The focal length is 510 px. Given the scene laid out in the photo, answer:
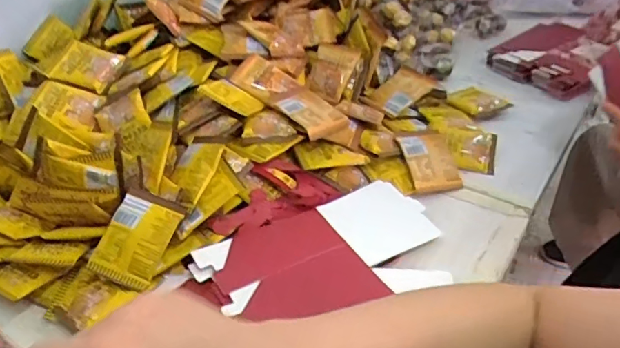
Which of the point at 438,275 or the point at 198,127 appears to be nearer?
the point at 438,275

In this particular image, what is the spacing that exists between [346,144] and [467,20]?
53.0 centimetres

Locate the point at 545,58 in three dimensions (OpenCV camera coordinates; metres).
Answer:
(0.382, -0.187, 0.833)

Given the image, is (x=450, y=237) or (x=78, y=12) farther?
(x=78, y=12)

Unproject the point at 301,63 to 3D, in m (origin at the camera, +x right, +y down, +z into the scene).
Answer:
(-0.013, -0.162, 0.754)

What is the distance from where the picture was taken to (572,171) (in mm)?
1220

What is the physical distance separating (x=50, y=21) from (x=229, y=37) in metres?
0.273

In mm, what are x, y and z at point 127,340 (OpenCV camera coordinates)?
(-81, 74, 228)

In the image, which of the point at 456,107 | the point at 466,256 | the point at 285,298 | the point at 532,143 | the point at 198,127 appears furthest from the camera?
the point at 456,107

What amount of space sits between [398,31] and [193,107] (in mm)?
442

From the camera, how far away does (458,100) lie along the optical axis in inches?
31.97

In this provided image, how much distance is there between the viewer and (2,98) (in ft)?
2.297

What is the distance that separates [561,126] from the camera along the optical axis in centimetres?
74.5

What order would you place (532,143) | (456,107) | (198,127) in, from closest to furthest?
(198,127) → (532,143) → (456,107)

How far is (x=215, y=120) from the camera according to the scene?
0.633 m

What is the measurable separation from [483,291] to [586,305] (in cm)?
6.3

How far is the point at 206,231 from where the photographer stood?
21.88 inches

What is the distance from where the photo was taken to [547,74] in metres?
0.813

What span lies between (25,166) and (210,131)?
225mm

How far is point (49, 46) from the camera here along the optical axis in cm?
77.2

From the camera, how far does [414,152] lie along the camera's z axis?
25.93 inches

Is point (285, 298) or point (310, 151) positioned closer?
point (285, 298)

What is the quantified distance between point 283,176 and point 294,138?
5.6cm
